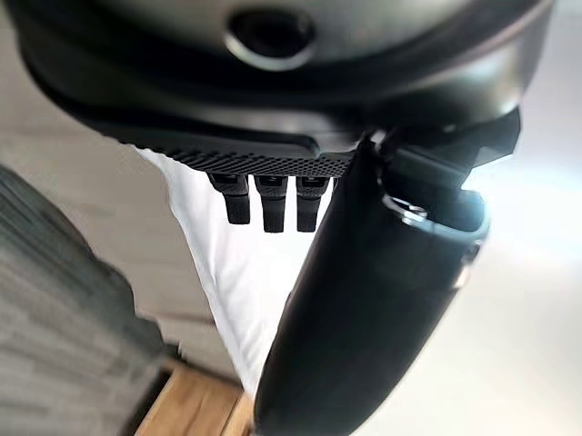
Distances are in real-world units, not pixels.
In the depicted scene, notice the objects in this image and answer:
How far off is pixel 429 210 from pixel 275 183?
96 mm

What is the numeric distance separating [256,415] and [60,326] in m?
1.060

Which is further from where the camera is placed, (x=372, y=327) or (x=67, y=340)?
(x=67, y=340)

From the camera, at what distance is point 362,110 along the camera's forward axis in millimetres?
54

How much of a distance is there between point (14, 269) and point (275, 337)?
93.9 centimetres

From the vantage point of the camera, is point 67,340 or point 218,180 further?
point 67,340

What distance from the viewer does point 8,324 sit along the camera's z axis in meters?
0.700

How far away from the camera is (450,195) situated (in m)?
0.061

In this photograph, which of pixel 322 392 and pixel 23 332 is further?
pixel 23 332

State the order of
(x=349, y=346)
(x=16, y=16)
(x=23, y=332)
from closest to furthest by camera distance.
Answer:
(x=16, y=16) < (x=349, y=346) < (x=23, y=332)

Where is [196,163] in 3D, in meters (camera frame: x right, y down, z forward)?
(-0.035, -0.022, 0.091)

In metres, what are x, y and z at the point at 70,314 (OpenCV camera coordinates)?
(-0.725, 0.265, 0.856)

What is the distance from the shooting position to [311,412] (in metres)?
0.078

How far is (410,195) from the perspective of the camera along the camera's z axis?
0.205 feet

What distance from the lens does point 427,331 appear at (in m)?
0.064

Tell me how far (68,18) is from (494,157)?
8.0cm

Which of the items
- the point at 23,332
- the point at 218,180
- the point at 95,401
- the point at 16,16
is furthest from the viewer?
the point at 95,401

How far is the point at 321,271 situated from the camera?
6.7cm

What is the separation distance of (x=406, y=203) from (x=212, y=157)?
57 mm

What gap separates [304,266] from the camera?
0.075 m

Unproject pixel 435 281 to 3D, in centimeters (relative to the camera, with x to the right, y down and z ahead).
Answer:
(2.8, 1.1, 5.7)

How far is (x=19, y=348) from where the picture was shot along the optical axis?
2.417ft

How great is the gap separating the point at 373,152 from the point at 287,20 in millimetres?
30
